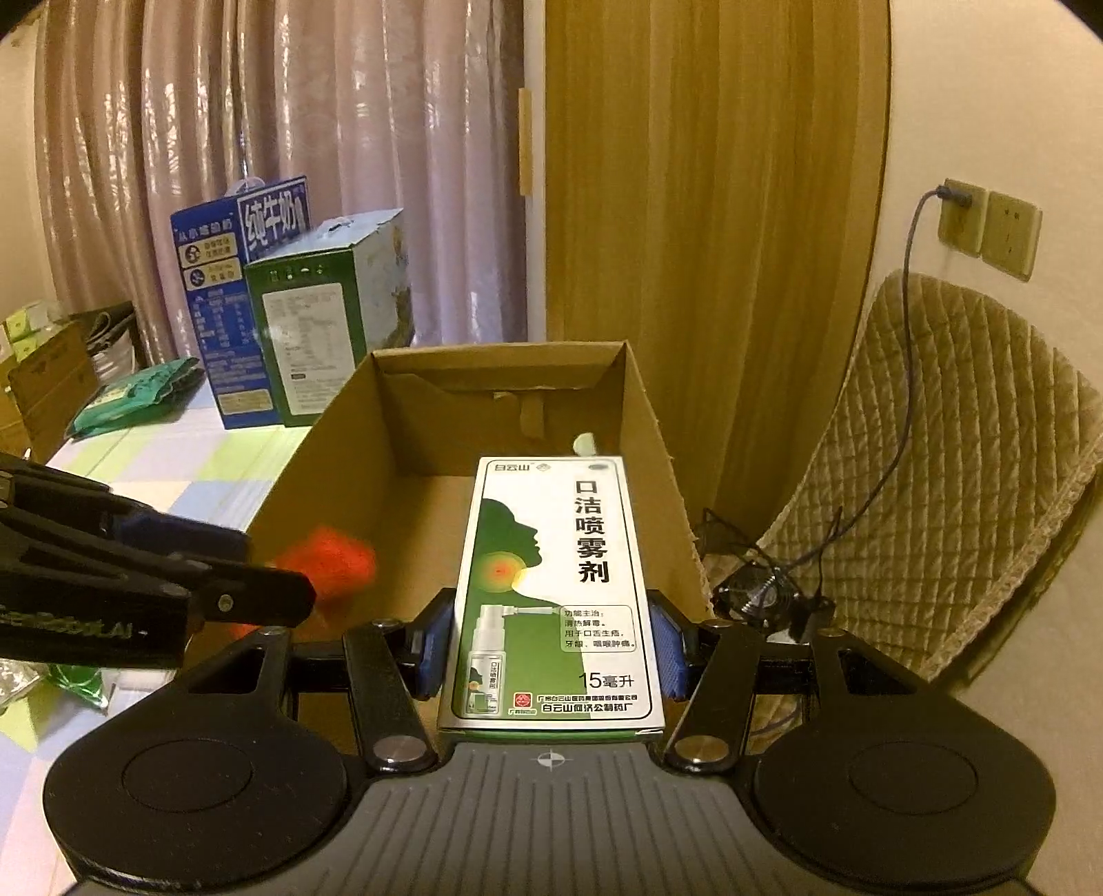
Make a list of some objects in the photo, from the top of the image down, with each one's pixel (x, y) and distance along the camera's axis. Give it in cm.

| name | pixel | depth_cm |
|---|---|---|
| blue milk carton | [215, 240] | 41.9 |
| small cardboard box | [338, 293] | 46.6 |
| green plastic packet | [149, 395] | 55.5 |
| open brown cardboard box | [390, 464] | 44.7 |

